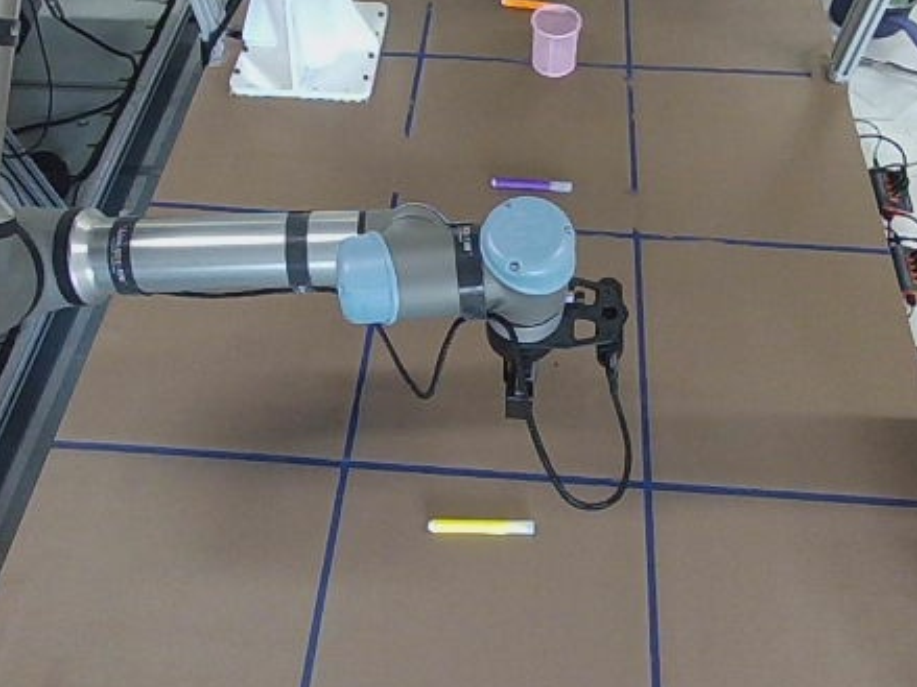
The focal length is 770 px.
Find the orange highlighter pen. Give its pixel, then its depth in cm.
(506, 1), 157.1 cm
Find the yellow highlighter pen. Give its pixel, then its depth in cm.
(498, 527), 97.3 cm
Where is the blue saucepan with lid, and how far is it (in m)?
(897, 19), 1.613 m
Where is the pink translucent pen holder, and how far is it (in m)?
(556, 38), 1.395 m
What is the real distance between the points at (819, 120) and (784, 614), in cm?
85.5
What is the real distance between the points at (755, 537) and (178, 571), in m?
0.72
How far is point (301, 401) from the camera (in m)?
1.08
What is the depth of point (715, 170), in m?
1.32
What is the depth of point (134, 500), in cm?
100.0
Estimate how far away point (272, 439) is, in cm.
104.8
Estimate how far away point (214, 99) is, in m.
1.41
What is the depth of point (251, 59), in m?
1.46
